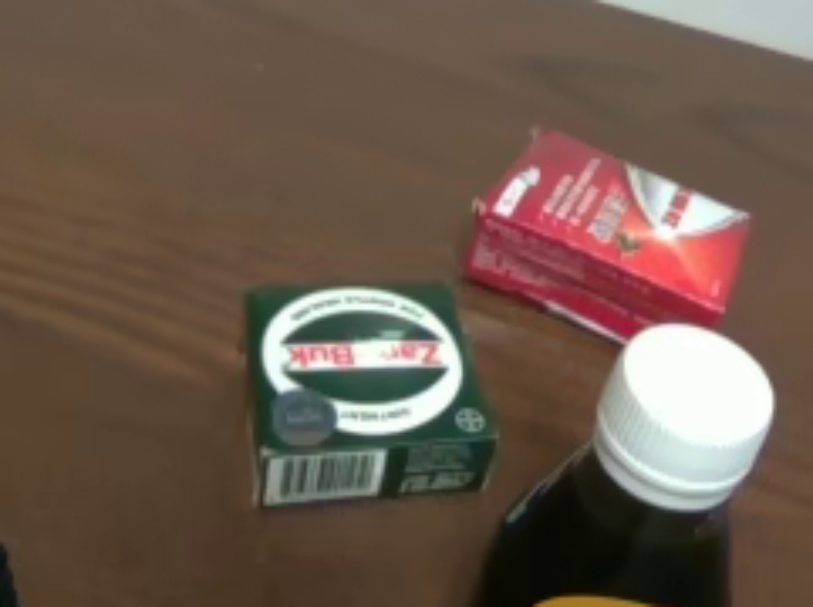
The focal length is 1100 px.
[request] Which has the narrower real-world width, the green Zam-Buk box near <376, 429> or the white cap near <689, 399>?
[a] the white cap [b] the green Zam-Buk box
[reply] [a] the white cap
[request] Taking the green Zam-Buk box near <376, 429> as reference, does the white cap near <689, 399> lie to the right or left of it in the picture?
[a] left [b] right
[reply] [b] right
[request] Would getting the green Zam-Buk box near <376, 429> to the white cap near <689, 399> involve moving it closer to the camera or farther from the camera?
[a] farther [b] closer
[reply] [b] closer
